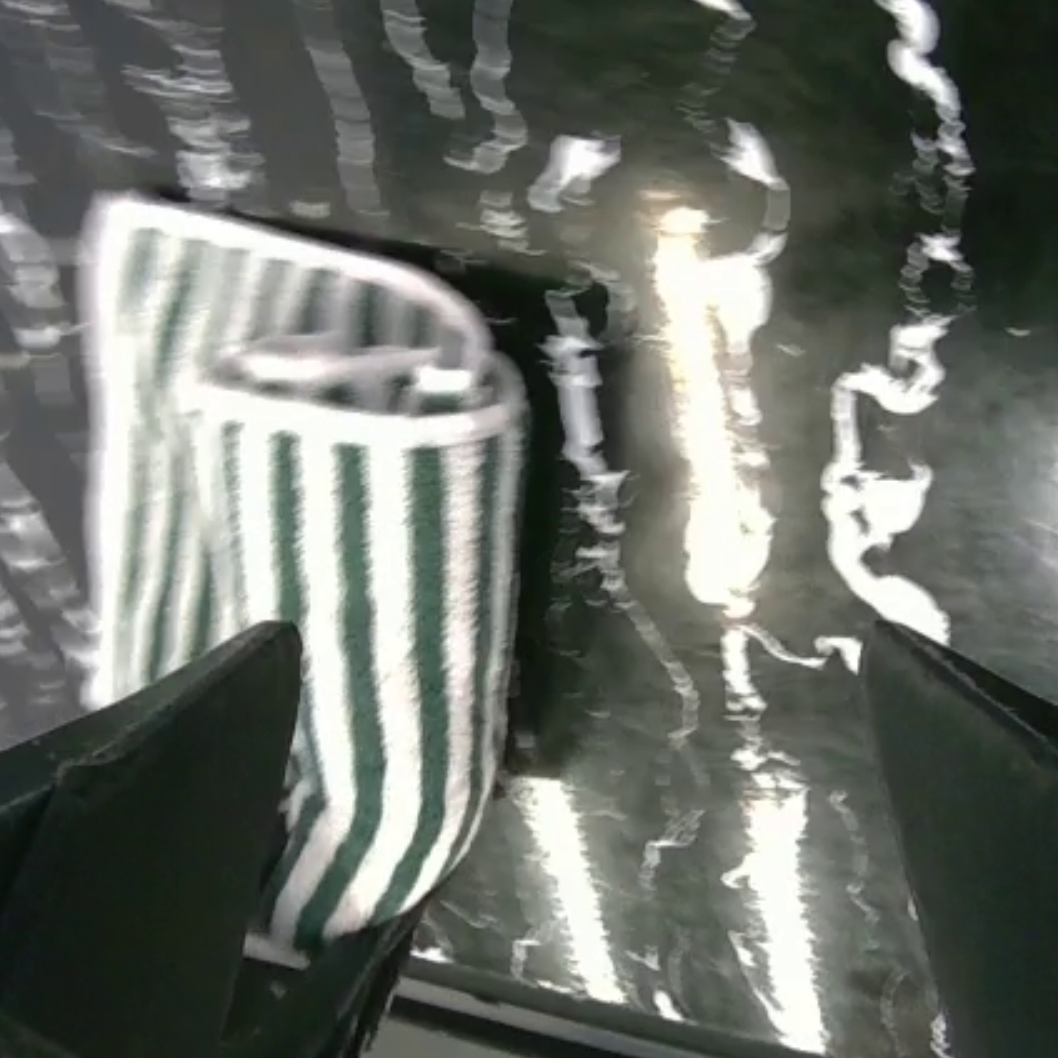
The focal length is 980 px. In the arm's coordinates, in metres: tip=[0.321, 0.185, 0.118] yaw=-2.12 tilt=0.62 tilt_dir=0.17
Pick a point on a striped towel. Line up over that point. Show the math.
Striped towel: pixel (311, 411)
Going straight down, the gripper lands at: (774, 434)
Offset right in the image ≈ -0.087 m
Offset up in the image ≈ 0.014 m
Image right, in the arm's axes = (cos(yaw), sin(yaw)) = (cos(-2.12), sin(-2.12)) = (-0.522, -0.853)
Image up, in the arm's axes = (-sin(yaw), cos(yaw)) = (0.853, -0.522)
Move = offset right × image right + offset up × image up = -0.087 × (-0.522, -0.853) + 0.014 × (0.853, -0.522) = (0.057, 0.067) m
Goal = tip + move = (0.321, 0.185) + (0.057, 0.067) = (0.378, 0.252) m
Distance to move = √(0.057² + 0.067²) = 0.088 m
Lined up before the move (within 0.02 m)? 0.088 ≥ 0.02, so no
